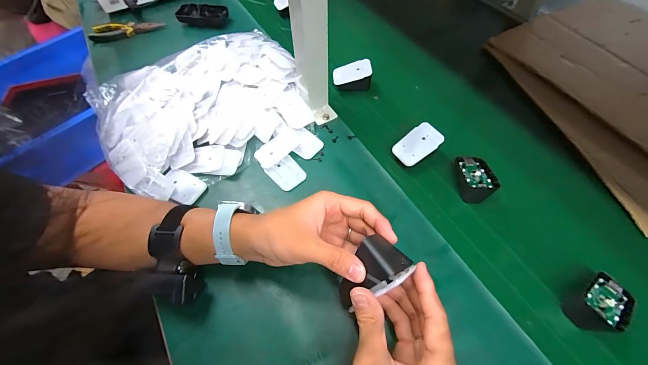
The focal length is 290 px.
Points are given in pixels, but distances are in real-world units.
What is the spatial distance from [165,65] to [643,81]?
32.39 inches

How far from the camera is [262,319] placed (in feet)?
1.097

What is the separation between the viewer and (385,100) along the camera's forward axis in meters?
0.531

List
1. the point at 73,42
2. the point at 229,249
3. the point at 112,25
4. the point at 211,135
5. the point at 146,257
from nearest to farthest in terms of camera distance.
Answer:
the point at 229,249 → the point at 146,257 → the point at 211,135 → the point at 112,25 → the point at 73,42

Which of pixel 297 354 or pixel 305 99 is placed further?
pixel 305 99

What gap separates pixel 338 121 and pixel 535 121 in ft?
1.094

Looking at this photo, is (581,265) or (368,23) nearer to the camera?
(581,265)

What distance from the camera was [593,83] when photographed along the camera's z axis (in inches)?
19.54

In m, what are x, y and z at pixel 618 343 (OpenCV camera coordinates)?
(0.330, 0.180, 0.321)

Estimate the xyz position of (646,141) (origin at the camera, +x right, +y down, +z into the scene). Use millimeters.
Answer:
(492, -63, 436)

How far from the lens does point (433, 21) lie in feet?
2.446

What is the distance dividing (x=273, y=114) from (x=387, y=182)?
0.219 metres

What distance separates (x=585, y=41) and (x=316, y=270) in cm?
64.6

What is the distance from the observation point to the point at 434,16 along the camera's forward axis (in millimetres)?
747

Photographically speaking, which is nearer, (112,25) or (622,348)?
(622,348)

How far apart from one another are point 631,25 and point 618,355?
0.639m

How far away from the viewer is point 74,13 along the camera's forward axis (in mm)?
1175

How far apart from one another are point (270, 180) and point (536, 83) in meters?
0.498

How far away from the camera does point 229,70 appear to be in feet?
1.687

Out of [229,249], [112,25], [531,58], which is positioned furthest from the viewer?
[112,25]

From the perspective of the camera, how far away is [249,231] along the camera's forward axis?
0.929ft

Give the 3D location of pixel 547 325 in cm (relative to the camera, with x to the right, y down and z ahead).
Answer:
(25.5, 16.3, 32.7)

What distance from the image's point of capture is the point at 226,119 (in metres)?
0.465
